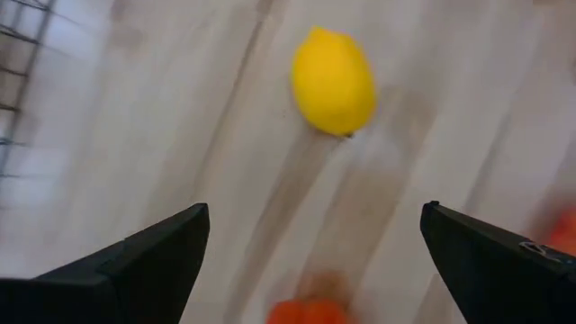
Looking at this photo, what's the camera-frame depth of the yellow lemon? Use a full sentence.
The distance from the camera to the yellow lemon is 16.8 centimeters.

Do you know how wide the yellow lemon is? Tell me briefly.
The breadth of the yellow lemon is about 4.8 centimeters.

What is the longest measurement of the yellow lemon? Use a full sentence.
The span of the yellow lemon along its longest direction is 7.1 centimeters.

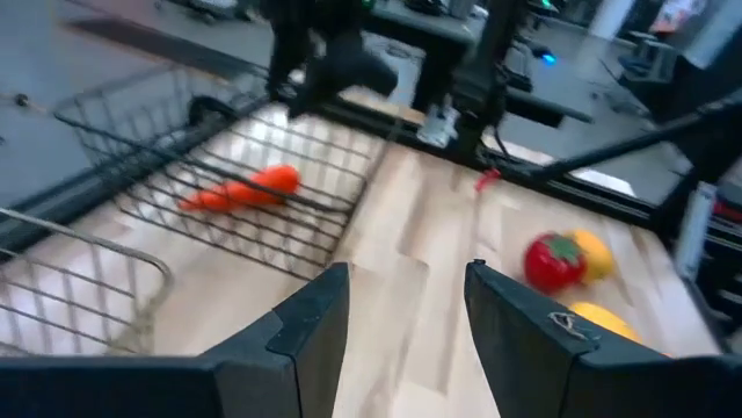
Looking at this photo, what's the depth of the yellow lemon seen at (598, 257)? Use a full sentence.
The distance from the camera to the yellow lemon seen at (598, 257) is 46.2 centimeters.

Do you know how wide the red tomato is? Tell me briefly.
The breadth of the red tomato is about 7.0 centimeters.

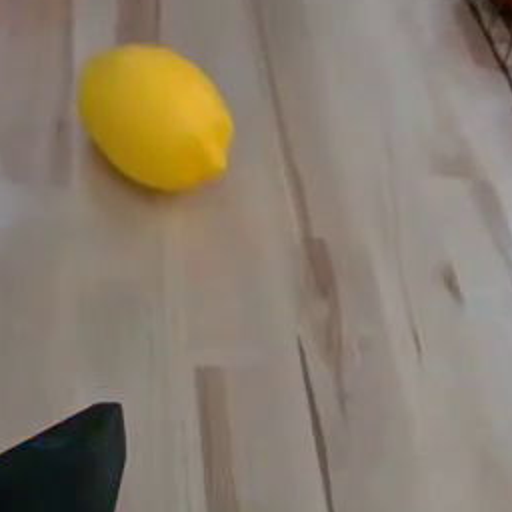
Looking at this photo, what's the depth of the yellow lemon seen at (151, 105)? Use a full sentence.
The distance from the camera to the yellow lemon seen at (151, 105) is 24.6 centimeters.

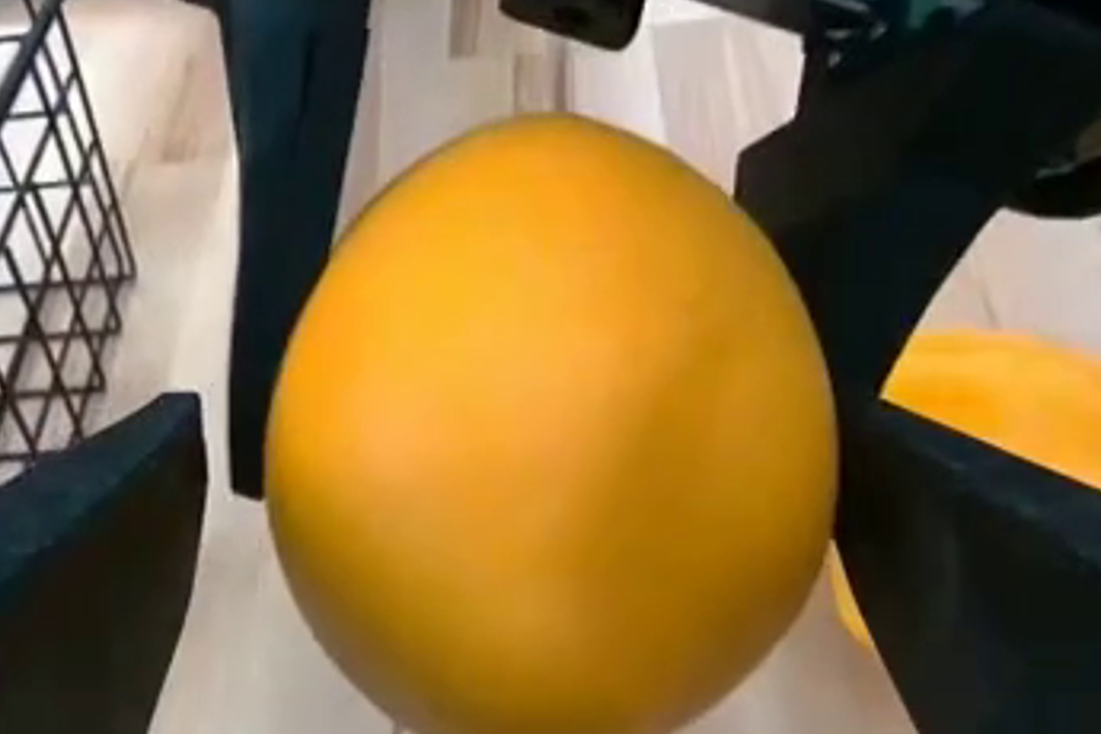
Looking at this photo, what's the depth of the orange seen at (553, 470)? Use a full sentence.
The distance from the camera to the orange seen at (553, 470) is 8.3 centimeters.

